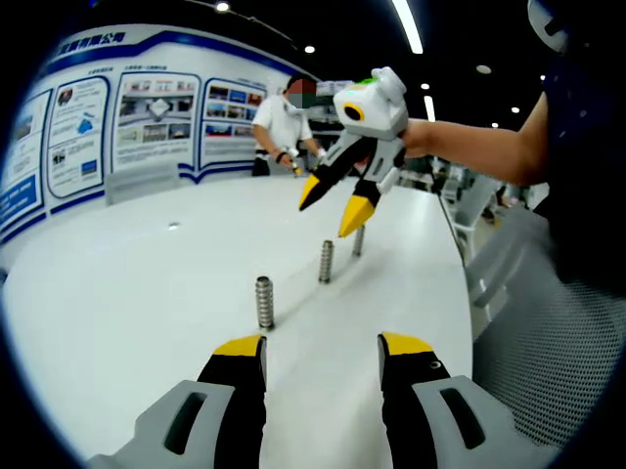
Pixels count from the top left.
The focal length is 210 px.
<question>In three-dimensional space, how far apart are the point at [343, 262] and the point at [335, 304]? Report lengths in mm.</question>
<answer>107</answer>
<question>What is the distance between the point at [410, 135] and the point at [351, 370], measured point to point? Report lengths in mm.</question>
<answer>271</answer>
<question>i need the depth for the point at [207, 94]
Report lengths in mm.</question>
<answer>1598</answer>
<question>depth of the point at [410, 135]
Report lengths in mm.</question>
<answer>222</answer>
